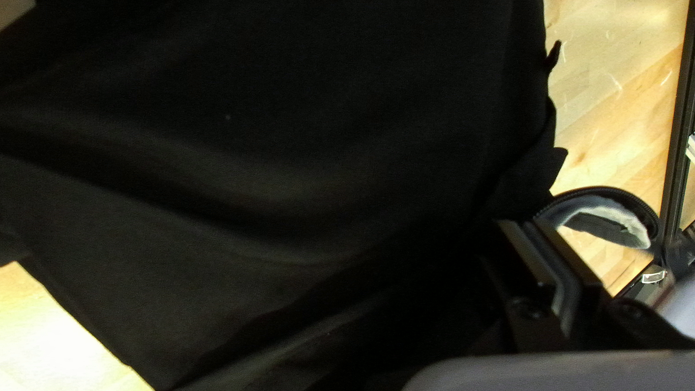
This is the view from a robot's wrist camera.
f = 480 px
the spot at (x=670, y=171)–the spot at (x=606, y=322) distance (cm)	71.1
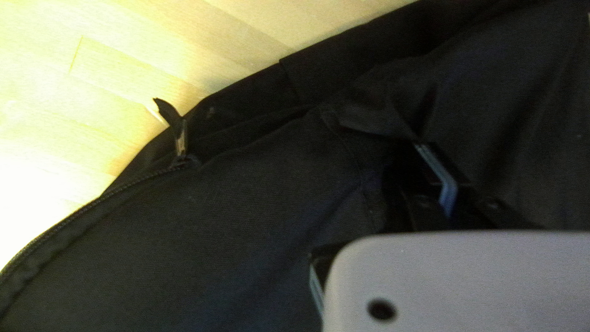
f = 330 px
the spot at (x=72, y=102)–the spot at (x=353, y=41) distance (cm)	20.6
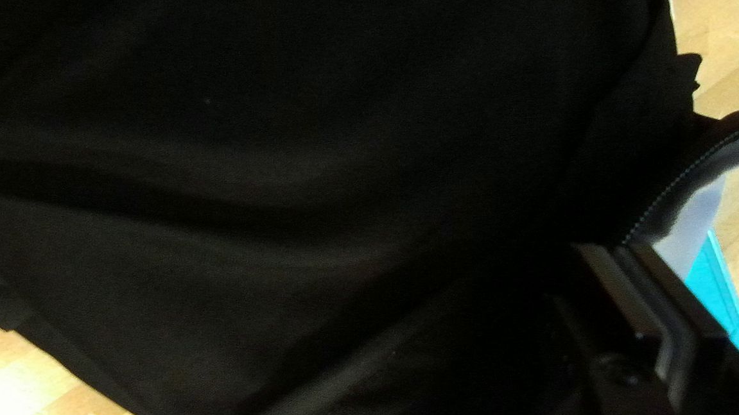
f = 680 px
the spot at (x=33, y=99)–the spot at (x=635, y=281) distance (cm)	14.5
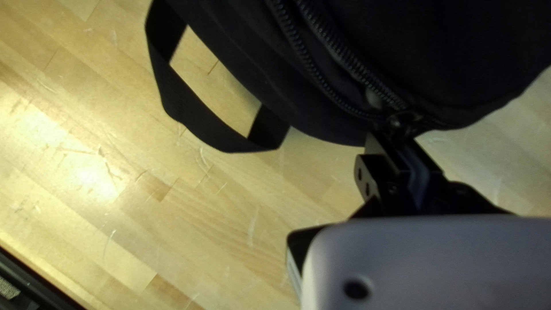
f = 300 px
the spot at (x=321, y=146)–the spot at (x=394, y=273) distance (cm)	19.3
